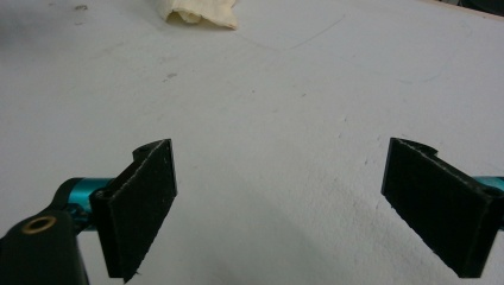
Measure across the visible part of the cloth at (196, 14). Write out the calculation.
Real size: about 9.0 cm
Opposite edges: (159, 14), (233, 14)
Size in the image = 233 - 159 = 74 px
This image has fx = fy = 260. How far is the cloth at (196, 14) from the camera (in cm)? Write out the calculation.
Distance from the camera = focal length * real size / size in the image = 260 * 9.0 / 74 = 31.6 cm
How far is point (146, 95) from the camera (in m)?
0.23
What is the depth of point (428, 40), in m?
0.28
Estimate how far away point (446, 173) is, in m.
0.07
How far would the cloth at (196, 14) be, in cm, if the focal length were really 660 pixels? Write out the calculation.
Distance from the camera = focal length * real size / size in the image = 660 * 9.0 / 74 = 80.3 cm
